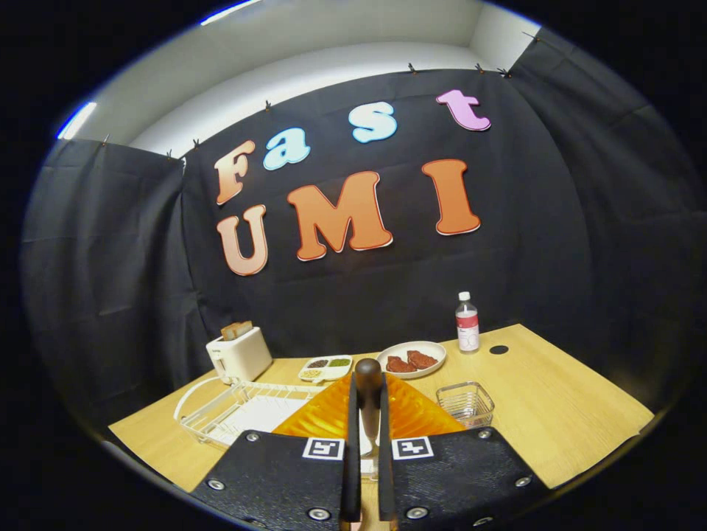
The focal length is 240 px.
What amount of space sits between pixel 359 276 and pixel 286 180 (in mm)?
504

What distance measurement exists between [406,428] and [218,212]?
1.13 meters

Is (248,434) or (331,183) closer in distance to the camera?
(248,434)

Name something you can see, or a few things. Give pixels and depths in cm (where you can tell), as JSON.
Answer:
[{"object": "clear bottle", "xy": [467, 322]}, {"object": "spoon", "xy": [368, 372], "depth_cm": 11.1}, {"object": "wooden table", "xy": [574, 413]}, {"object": "white wire dish rack", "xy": [220, 413]}, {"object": "ribbed orange plate", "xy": [420, 417], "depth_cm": 8.2}, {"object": "white toaster", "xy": [239, 354], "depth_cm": 57.7}]

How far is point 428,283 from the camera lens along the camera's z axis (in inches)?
29.07

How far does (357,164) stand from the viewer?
780mm

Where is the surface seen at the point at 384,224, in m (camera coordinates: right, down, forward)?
(0.097, -0.152, 0.765)

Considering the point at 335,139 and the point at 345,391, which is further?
the point at 335,139

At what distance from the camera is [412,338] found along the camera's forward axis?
754 millimetres

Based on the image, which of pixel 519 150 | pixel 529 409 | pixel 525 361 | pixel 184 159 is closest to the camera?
pixel 529 409

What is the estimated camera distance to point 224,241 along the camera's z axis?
934 millimetres

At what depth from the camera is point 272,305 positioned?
88.4 cm

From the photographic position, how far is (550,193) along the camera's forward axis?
0.61m

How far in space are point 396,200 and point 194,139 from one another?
1371mm

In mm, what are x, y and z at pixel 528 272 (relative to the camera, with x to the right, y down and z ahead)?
(580, 20, 652)

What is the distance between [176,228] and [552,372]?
151.9 centimetres

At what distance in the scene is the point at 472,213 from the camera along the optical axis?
0.69 metres

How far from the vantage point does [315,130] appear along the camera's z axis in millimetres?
819
